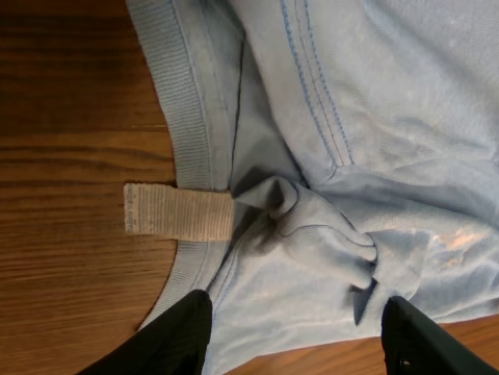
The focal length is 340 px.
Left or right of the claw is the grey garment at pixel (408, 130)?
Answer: right
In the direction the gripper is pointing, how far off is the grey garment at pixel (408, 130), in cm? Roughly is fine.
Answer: 9
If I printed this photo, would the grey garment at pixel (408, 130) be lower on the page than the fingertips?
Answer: no
